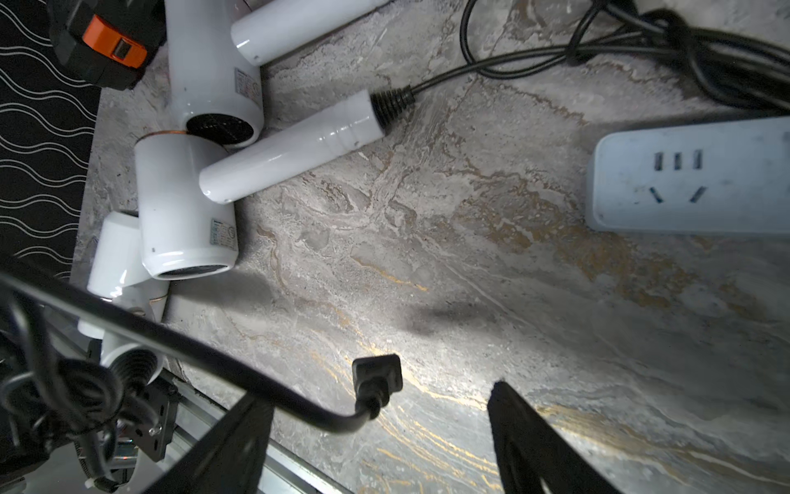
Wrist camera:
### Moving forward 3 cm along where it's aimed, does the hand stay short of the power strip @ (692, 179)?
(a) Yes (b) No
(a)

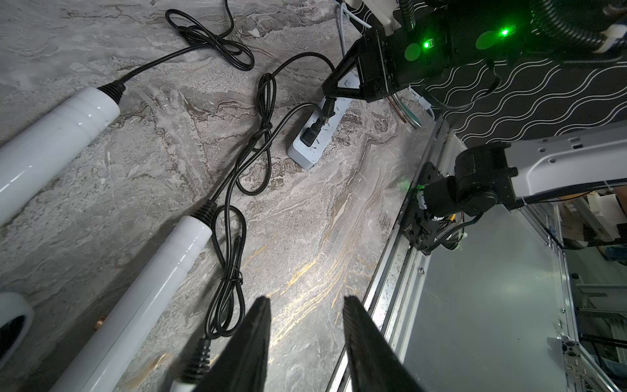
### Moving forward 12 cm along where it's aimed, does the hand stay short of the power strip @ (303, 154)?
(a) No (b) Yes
(b)

